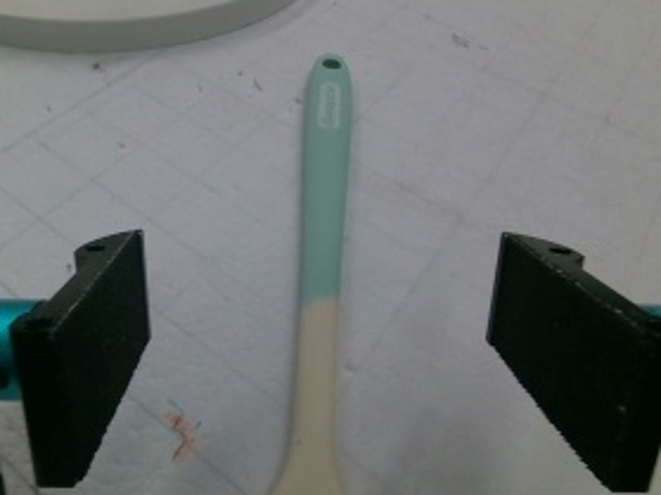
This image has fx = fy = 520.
Question: Could you tell me how far apart the surface at <503, 455> and the surface at <349, 48> really are?
Answer: 0.156 m

Question: What's the range from the camera to the surface at <349, 48>?
Answer: 0.206 m

Question: Estimate, in the real 3D scene, the distance from the surface at <569, 34> to the surface at <36, 226>.
Answer: 0.229 m

Question: Camera distance of the surface at <377, 467>?
Answer: 0.112 m

Question: The surface at <36, 226> or the surface at <491, 31>: which one is nearer the camera?
Answer: the surface at <36, 226>

Question: Say how far the surface at <491, 31> is from the surface at <446, 3>.
Answer: 0.027 m

Question: If you measured from the camera, would the surface at <569, 34> or the surface at <503, 455> be closer?
Answer: the surface at <503, 455>

Question: How far off is the surface at <446, 3> from whoever took this picture?
Answer: 0.238 m

